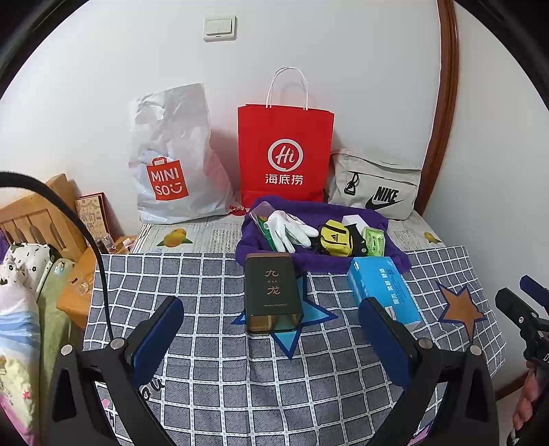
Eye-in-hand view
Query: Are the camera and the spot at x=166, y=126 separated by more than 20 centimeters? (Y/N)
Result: Y.
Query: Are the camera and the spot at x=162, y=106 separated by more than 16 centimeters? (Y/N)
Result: Y.
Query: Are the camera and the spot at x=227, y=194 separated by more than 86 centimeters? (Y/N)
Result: N.
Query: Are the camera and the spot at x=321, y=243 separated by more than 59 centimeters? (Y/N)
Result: N.
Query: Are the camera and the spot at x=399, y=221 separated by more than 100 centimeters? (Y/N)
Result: N.
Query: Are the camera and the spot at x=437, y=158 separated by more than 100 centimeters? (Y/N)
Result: N.
